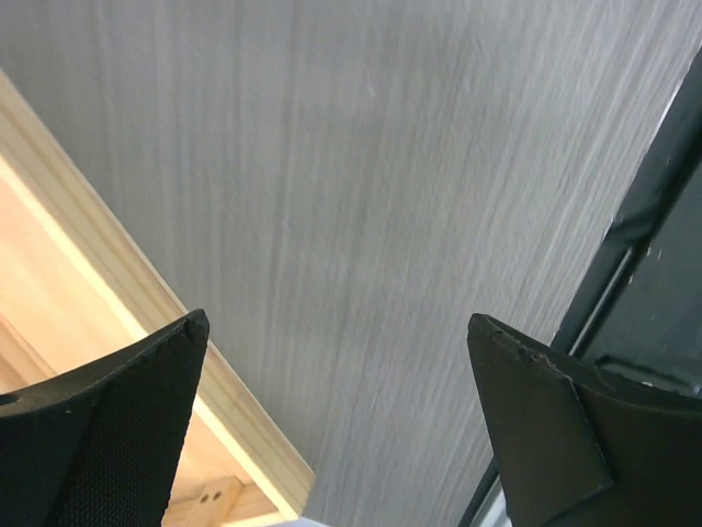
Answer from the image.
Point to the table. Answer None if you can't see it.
362,220
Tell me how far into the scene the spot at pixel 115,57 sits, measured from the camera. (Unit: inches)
12.5
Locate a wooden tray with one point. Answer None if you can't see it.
66,331
